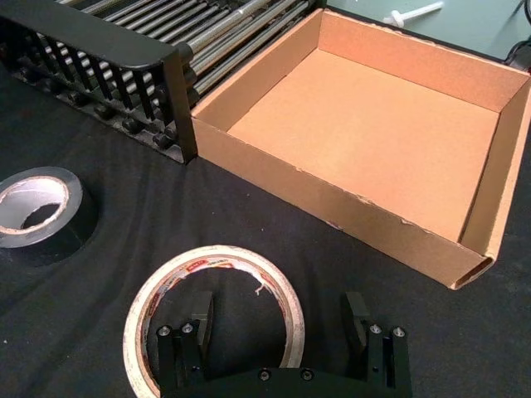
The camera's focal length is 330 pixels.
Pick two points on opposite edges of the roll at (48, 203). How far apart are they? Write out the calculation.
Real size ≈ 6.3 cm
Edges: (48, 167), (48, 264)
Apparent size = 264 - 167 = 97 px
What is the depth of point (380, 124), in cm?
28.0
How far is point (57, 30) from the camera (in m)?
0.193
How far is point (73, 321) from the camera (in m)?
0.178
